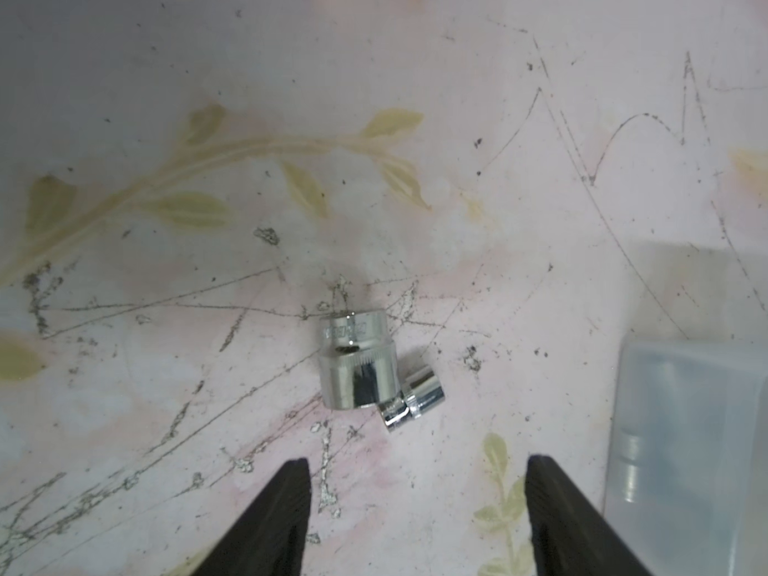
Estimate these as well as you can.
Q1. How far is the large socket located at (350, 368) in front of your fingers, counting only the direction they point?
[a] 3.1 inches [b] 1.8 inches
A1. [b]

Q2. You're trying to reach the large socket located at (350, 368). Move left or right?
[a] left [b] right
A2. [a]

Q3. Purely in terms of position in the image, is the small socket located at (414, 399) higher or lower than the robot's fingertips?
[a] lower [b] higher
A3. [b]

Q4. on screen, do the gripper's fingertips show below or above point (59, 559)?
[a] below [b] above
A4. [b]

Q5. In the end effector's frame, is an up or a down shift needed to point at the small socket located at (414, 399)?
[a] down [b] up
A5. [a]

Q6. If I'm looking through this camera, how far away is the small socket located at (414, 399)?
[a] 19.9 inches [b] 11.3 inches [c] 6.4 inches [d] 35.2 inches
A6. [c]

